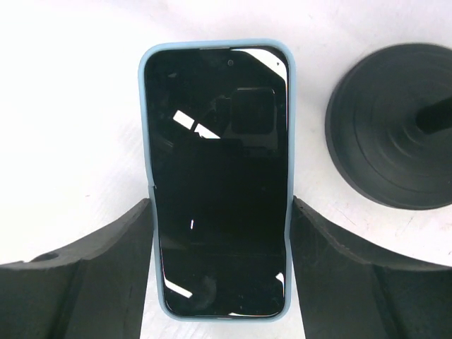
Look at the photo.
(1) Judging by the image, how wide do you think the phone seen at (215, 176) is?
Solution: about 7.2 cm
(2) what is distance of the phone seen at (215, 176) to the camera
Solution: about 13.7 cm
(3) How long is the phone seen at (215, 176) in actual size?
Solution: about 14.6 cm
